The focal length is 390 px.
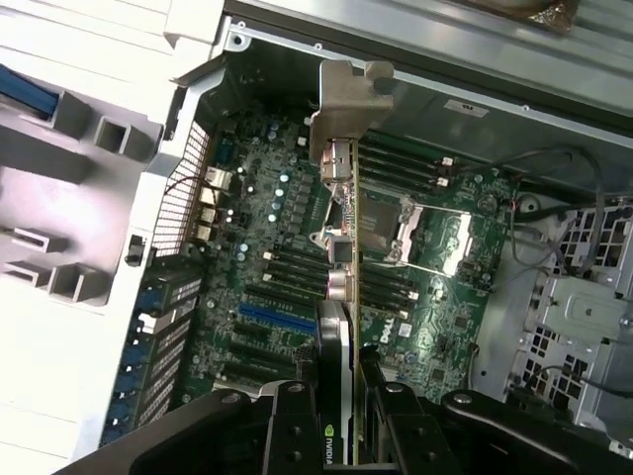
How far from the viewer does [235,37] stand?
0.244m

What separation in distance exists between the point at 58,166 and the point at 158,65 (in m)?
0.145

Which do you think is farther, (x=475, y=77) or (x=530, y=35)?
(x=530, y=35)

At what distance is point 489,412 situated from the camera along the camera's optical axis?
0.094m

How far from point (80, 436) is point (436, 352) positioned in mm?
314

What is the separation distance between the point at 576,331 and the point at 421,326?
0.133 metres

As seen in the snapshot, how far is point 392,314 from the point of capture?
391 mm

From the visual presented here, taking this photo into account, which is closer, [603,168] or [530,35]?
[603,168]

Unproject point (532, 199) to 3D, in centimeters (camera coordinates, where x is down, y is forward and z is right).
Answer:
(-4.6, 41.5, 23.3)

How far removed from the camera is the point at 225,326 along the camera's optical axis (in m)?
0.395

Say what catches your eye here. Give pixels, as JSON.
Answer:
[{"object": "thin green gpu card", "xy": [343, 238]}]

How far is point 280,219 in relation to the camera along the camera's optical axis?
392 mm

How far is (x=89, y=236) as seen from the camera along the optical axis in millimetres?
405

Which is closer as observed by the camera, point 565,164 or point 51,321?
point 565,164

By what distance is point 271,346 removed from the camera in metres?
0.396

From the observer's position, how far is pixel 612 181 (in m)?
0.348

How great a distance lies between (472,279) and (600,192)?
136mm

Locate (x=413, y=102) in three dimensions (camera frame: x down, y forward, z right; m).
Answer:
(-0.109, 0.302, 0.077)
